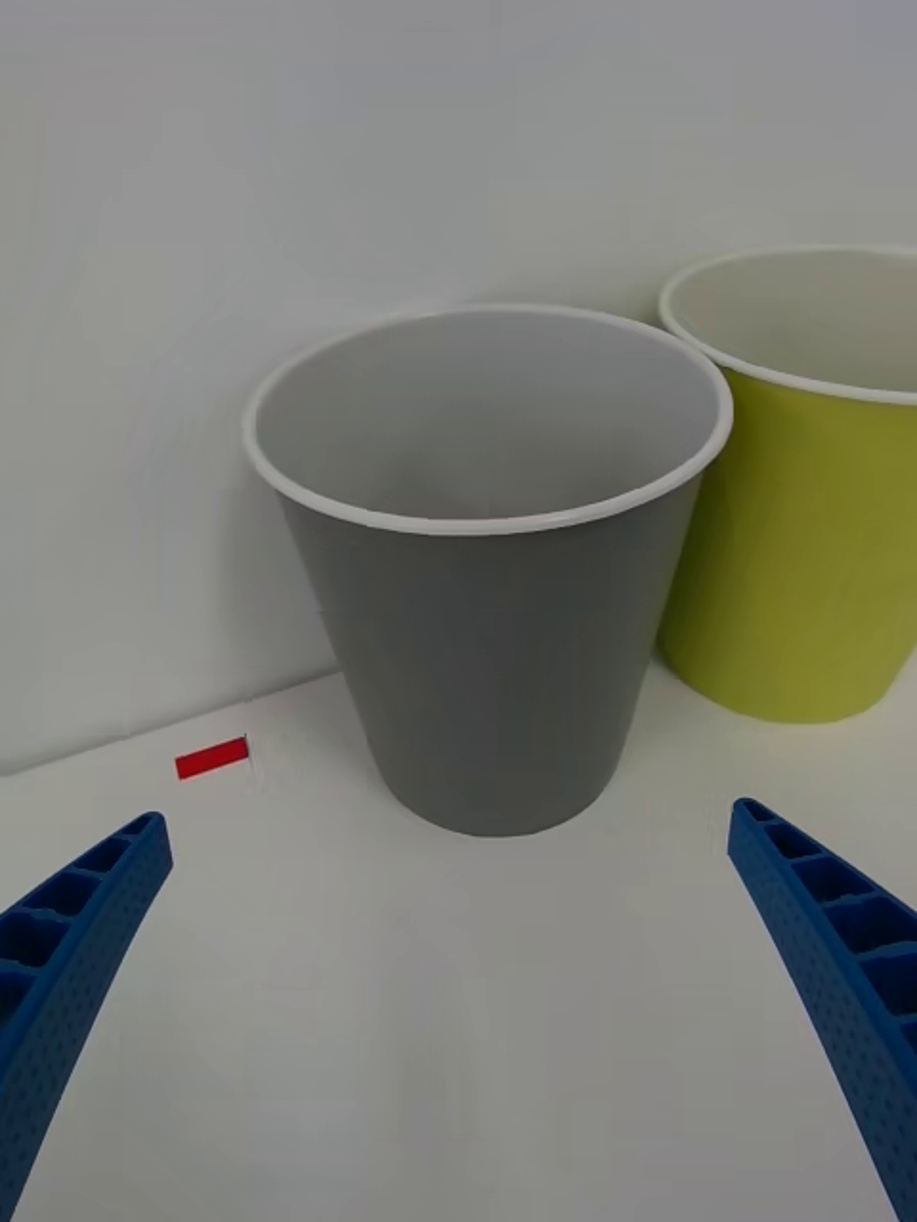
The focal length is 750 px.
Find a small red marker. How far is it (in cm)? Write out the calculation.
Position in the image: (213, 758)
Endpoints: (176, 770), (249, 747)
Span in the image = sqrt((249 - 176)^2 + (770 - 747)^2) = 77 px
True span ≈ 4.6 cm
Distance = focal length * true span / span in the image = 750 * 4.6 / 77 = 44.8 cm
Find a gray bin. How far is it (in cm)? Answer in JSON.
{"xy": [493, 573], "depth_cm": 26.7}
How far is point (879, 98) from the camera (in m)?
0.418
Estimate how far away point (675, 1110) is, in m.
0.313
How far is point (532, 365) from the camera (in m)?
0.408
